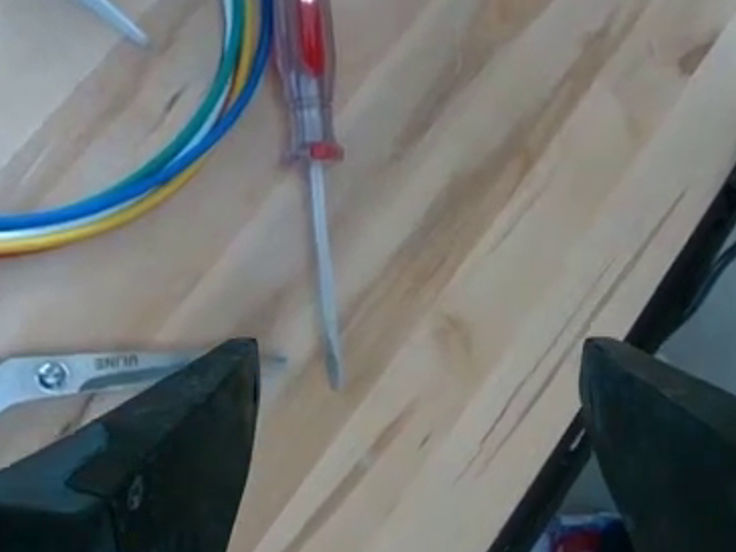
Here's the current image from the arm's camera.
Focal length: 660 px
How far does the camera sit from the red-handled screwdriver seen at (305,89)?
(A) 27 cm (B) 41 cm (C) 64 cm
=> A
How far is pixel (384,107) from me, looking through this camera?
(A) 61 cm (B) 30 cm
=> B
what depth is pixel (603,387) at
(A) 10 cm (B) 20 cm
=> A
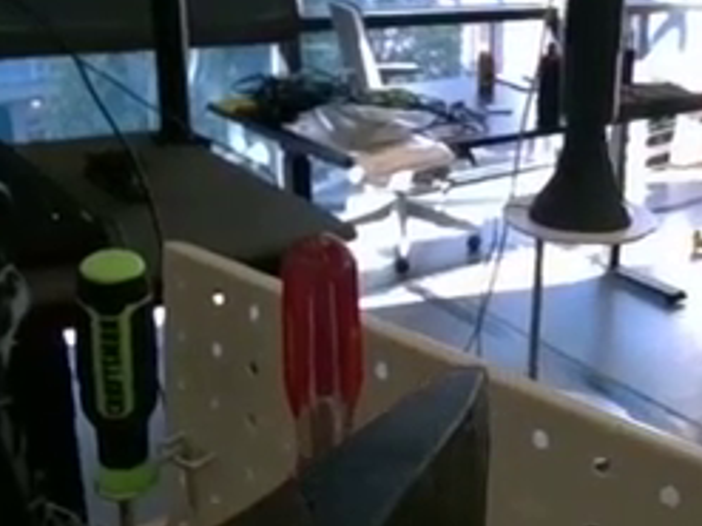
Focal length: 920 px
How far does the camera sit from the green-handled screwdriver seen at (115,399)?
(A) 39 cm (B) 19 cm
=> A
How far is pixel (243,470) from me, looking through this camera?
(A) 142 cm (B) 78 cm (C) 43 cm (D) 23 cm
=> C
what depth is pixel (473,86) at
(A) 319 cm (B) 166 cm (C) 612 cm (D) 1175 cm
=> A
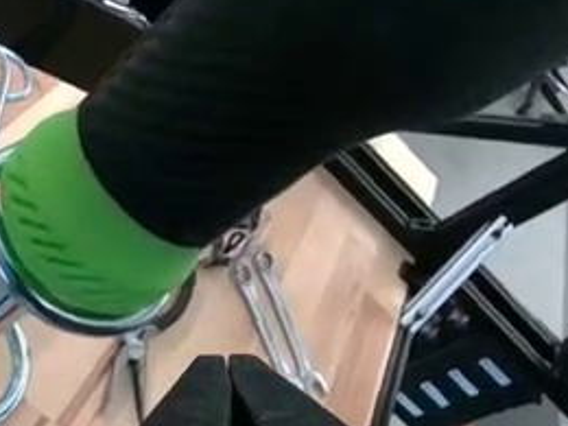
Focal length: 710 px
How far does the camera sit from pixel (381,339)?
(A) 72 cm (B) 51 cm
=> A
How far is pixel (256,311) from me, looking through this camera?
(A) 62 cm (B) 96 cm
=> A
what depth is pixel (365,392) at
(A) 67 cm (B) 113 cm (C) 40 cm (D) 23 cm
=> A
